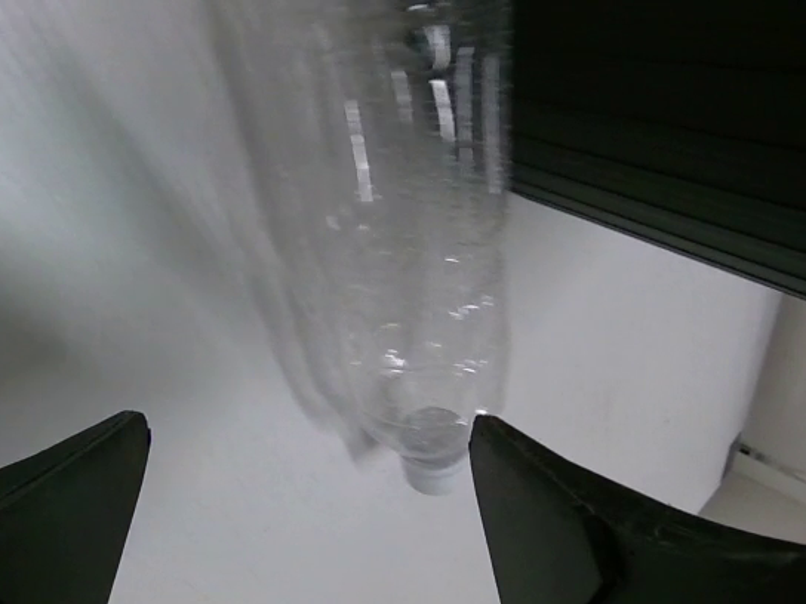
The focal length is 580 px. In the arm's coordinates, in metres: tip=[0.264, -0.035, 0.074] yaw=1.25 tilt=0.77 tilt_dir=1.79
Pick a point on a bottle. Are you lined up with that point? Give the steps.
Bottle: pixel (375, 132)
Going straight down, the gripper lands at: (190, 338)
Offset right in the image ≈ 0.037 m
Offset up in the image ≈ 0.066 m
Image right, in the arm's axes = (cos(yaw), sin(yaw)) = (cos(1.25), sin(1.25)) = (0.315, 0.949)
Image up, in the arm's axes = (-sin(yaw), cos(yaw)) = (-0.949, 0.315)
Move = offset right * image right + offset up * image up = 0.037 * (0.315, 0.949) + 0.066 * (-0.949, 0.315) = (-0.051, 0.056) m
Target = tip + move = (0.264, -0.035) + (-0.051, 0.056) = (0.213, 0.021) m
Length of the move = sqrt((-0.051)^2 + 0.056^2) = 0.076 m
Lined up (within 0.02 m)? 0.076 >= 0.02, so no
